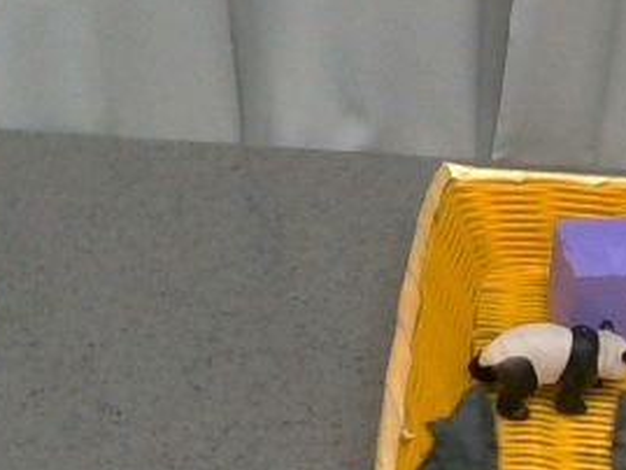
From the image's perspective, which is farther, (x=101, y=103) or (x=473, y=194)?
(x=101, y=103)

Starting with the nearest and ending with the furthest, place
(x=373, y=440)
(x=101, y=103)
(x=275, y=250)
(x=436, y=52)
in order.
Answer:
(x=373, y=440)
(x=275, y=250)
(x=436, y=52)
(x=101, y=103)

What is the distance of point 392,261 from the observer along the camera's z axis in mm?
610

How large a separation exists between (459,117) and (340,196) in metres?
0.112

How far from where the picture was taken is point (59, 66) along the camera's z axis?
0.746 metres

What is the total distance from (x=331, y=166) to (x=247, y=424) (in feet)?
0.919

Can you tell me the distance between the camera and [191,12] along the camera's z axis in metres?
0.699

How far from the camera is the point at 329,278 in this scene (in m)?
0.598

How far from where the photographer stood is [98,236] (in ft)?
2.134

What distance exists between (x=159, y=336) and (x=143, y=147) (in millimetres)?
240

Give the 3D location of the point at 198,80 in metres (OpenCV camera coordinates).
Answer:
(-0.084, -0.117, 0.728)

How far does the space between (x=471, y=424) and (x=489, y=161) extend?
64.8cm

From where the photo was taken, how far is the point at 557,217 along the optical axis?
0.580 m

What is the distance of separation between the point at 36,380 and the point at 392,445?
237 millimetres

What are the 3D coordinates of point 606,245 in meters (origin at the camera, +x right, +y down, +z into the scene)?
(0.162, 0.006, 0.496)

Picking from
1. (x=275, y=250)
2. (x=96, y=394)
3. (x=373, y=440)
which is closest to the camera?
(x=373, y=440)

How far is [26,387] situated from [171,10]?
12.05 inches

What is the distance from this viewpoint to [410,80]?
69.5 cm

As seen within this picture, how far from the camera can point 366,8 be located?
2.200ft

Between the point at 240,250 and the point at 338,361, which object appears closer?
the point at 338,361

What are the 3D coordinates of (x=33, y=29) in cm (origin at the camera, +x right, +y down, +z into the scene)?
(-20.5, -15.4, 73.3)

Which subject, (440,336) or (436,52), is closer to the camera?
(440,336)

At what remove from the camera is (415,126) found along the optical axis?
719 millimetres
